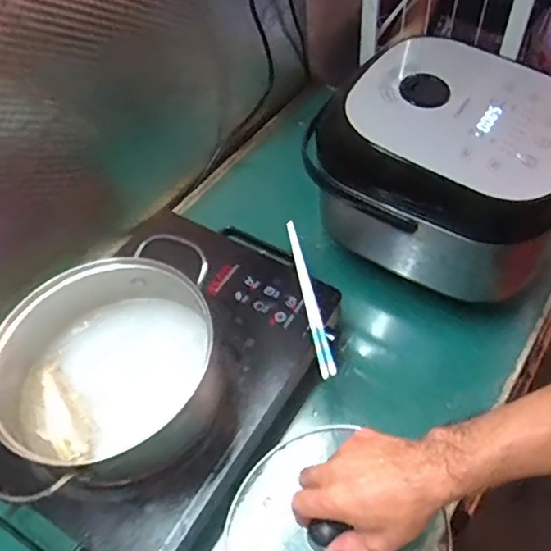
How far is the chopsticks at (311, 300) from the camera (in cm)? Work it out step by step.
Endpoints: (292, 221), (328, 379)
Actual size ≈ 21.1 cm
Apparent size = √((328 − 292)² + (379 − 221)²) = 162 px
Focal length ≈ 560 px
Depth = focal length × actual size ÷ apparent size = 560 × 21.1 ÷ 162 = 72.9 cm
